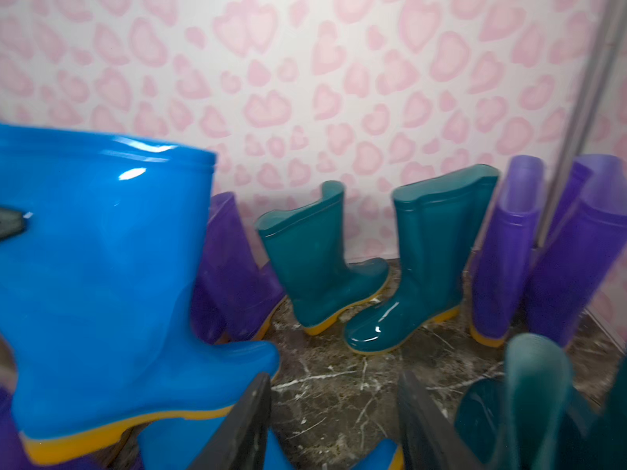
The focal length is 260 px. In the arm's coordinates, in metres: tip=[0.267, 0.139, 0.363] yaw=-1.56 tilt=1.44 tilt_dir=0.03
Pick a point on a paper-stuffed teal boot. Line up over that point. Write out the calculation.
Paper-stuffed teal boot: at (440, 206)
Going straight down, the gripper lands: below the picture
Offset right in the picture ≈ 0.131 m
Offset up in the picture ≈ 0.271 m
Picture right, in the arm's axes = (cos(yaw), sin(yaw)) = (cos(-1.56), sin(-1.56)) = (0.011, -1.000)
Picture up, in the arm's axes = (-sin(yaw), cos(yaw)) = (1.000, 0.011)
Move = offset right * picture right + offset up * picture up = 0.131 * (0.011, -1.000) + 0.271 * (1.000, 0.011) = (0.272, -0.128) m
Goal = tip + move = (0.267, 0.139) + (0.272, -0.128) = (0.539, 0.011) m
Length of the move = sqrt(0.272^2 + (-0.128)^2) = 0.301 m
Lined up before moving (within 0.02 m)? 0.301 >= 0.02, so no
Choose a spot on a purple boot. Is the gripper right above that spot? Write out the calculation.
Purple boot: at (246, 292)
Going straight down, the gripper lands: below the picture
Offset right in the picture ≈ -0.214 m
Offset up in the picture ≈ 0.310 m
Picture right, in the arm's axes = (cos(yaw), sin(yaw)) = (cos(-1.56), sin(-1.56)) = (0.011, -1.000)
Picture up, in the arm's axes = (-sin(yaw), cos(yaw)) = (1.000, 0.011)
Move = offset right * picture right + offset up * picture up = -0.214 * (0.011, -1.000) + 0.310 * (1.000, 0.011) = (0.308, 0.217) m
Goal = tip + move = (0.267, 0.139) + (0.308, 0.217) = (0.575, 0.356) m
Length of the move = sqrt(0.308^2 + 0.217^2) = 0.377 m
Lined up (within 0.02 m)? 0.377 >= 0.02, so no
